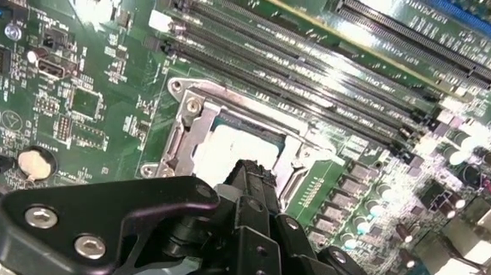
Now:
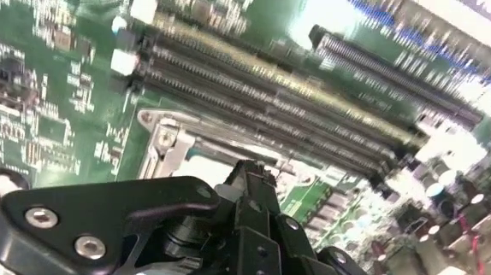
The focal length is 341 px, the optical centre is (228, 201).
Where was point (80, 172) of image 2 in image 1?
[108, 148]
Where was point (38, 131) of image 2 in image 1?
[72, 105]
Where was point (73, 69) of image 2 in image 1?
[111, 40]
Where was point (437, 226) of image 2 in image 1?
[463, 201]
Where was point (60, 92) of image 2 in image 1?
[97, 64]
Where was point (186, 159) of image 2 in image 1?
[212, 130]
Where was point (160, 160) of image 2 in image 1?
[186, 131]
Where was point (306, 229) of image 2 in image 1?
[329, 209]
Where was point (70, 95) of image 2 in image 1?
[106, 66]
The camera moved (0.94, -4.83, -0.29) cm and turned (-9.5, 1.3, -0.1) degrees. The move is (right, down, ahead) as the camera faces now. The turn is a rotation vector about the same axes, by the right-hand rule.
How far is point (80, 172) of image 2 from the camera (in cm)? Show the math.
In image 1: (108, 148)
Lens distortion: small
Corrected for the turn = (108, 148) rotated by (9.5, -1.3, 0.1) degrees = (94, 87)
Shift in y = 87 - 172 = -85 px
Pixels from centre = 87 - 201 = -114 px
Depth = (focal length × move down - pixels from centre × move ahead) / shift = (341 × (-4.83) - (-114) × (-0.29)) / (-85) = (-1647.03 - 33.06) / (-85) = -1680.09 / (-85) = 19.8 cm
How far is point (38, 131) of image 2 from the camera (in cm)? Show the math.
In image 1: (72, 105)
Lens distortion: small
Corrected for the turn = (72, 105) rotated by (9.5, -1.3, 0.1) degrees = (52, 39)
Shift in y = 39 - 131 = -92 px
Pixels from centre = 39 - 201 = -162 px
Depth = (focal length × move down - pixels from centre × move ahead) / shift = (341 × (-4.83) - (-162) × (-0.29)) / (-92) = (-1647.03 - 46.98) / (-92) = -1694.01 / (-92) = 18.4 cm
